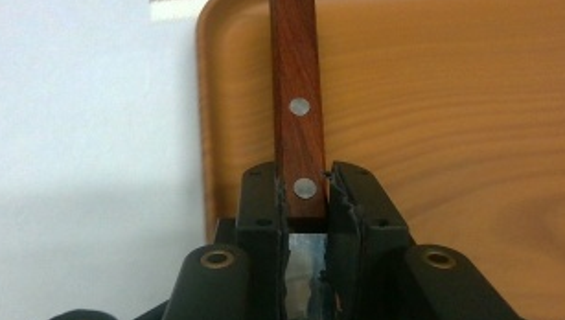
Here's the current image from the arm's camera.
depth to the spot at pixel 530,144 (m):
0.143
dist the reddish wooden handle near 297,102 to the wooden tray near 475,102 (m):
0.081
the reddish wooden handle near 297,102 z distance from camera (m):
0.107
